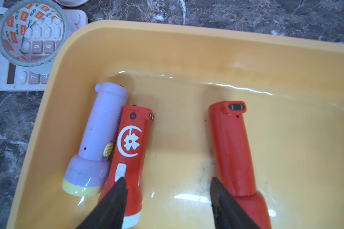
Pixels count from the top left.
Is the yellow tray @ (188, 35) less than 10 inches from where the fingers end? yes
